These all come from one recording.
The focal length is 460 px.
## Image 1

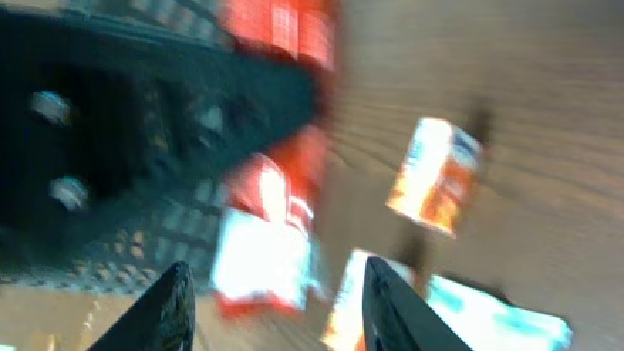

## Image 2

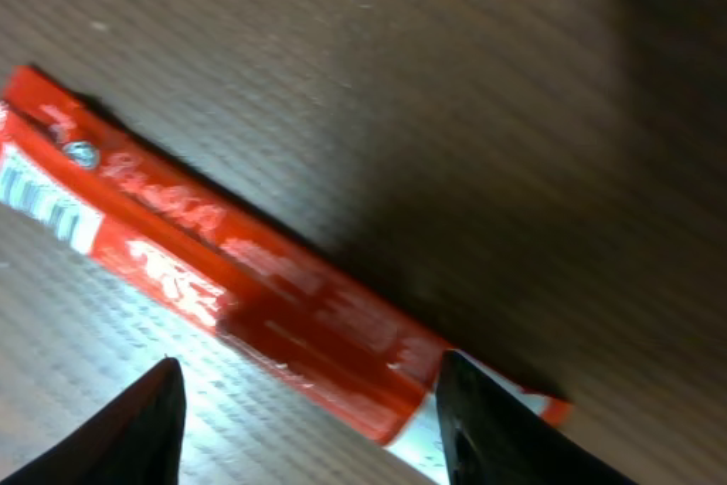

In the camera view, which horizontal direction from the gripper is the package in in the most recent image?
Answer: Left.
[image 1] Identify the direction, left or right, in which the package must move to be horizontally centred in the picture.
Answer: Left.
